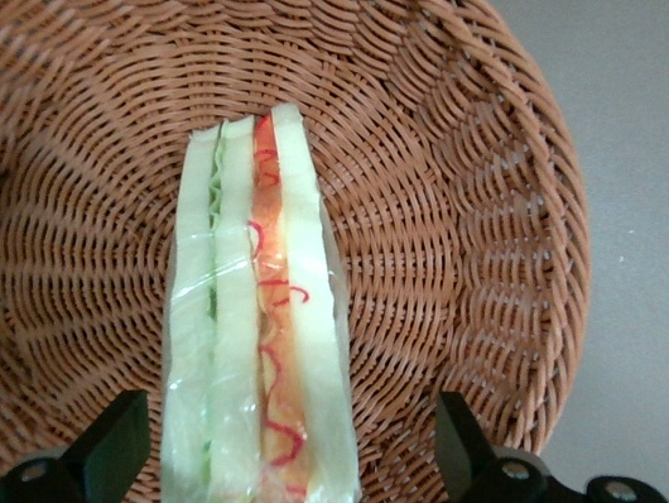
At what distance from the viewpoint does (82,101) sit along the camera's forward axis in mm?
215

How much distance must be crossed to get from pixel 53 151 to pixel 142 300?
0.08 metres

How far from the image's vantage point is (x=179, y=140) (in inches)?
8.42

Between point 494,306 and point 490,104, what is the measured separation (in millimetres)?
84

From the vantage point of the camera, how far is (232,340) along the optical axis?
0.14m

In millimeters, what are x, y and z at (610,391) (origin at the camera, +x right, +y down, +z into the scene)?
(141, 71, 250)

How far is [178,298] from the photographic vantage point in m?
0.15

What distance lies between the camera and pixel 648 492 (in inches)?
3.83

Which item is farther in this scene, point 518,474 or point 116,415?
point 116,415

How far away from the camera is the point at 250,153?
0.18m

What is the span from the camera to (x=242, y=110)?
213 millimetres

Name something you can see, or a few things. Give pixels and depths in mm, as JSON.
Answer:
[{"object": "sandwich", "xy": [258, 329], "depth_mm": 138}]

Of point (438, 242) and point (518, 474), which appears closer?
point (518, 474)

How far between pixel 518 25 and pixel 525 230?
0.337ft

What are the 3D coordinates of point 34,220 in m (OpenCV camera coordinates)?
(-0.137, -0.014, 0.222)

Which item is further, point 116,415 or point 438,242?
point 438,242

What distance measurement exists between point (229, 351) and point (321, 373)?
0.03 metres

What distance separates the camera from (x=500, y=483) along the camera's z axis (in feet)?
0.34
